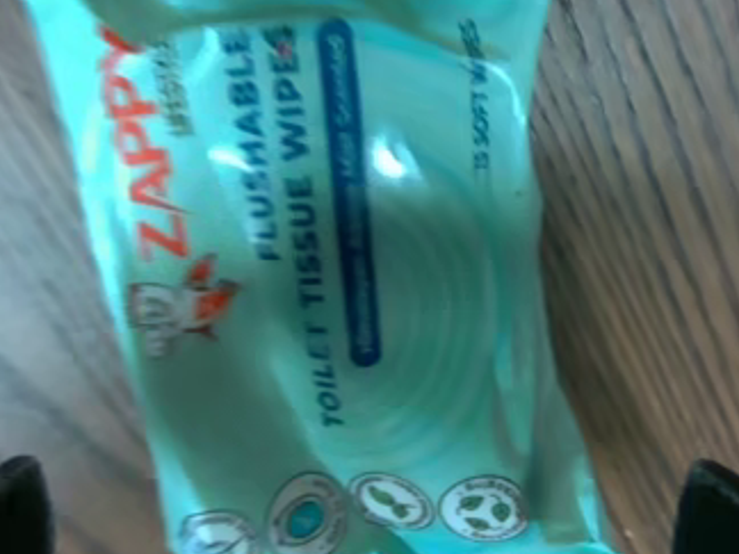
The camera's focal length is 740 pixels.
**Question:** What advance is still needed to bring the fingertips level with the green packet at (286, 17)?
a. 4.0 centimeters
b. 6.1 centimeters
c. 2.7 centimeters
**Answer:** c

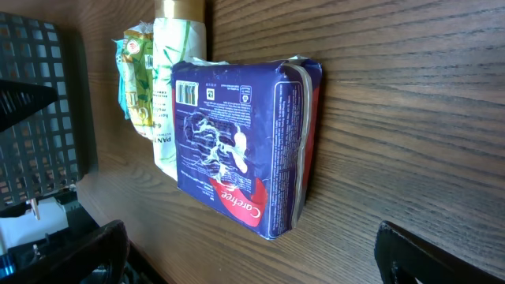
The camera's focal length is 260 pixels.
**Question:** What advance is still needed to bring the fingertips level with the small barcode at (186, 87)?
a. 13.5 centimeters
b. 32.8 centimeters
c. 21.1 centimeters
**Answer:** a

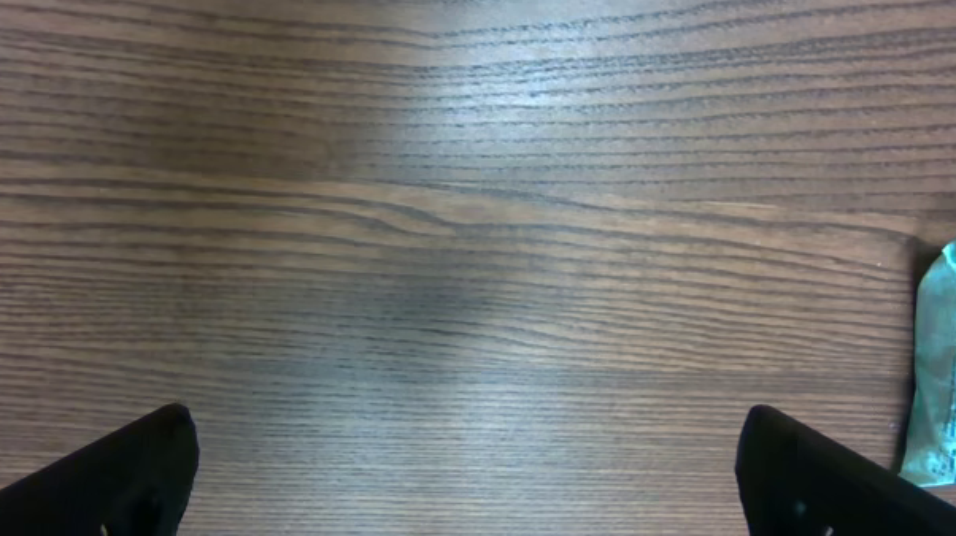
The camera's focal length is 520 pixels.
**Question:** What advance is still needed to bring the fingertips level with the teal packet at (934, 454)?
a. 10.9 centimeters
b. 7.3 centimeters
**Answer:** a

